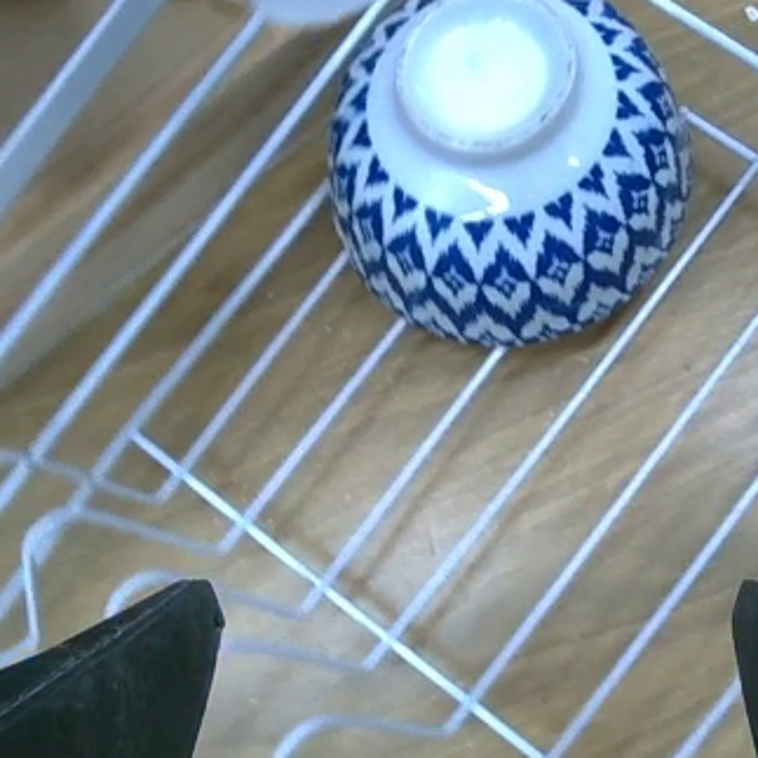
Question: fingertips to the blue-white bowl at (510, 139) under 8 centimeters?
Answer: no

